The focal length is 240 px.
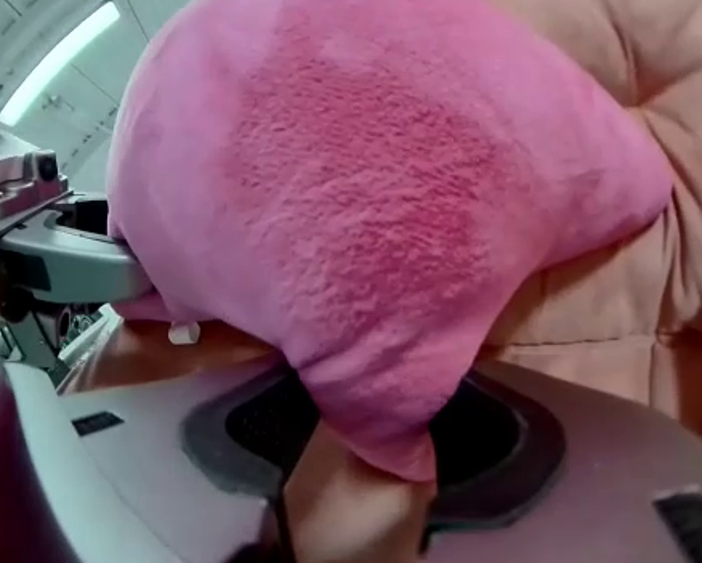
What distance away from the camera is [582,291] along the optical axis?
101 mm

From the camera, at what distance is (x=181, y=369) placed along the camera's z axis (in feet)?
0.497

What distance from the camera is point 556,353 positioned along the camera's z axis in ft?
0.393

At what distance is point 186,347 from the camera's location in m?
0.154

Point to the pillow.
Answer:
(377,182)

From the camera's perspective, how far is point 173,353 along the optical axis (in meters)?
0.153

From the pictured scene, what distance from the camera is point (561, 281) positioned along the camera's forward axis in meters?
0.108

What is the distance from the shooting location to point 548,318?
11.7 centimetres

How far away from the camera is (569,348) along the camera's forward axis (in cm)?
11.3
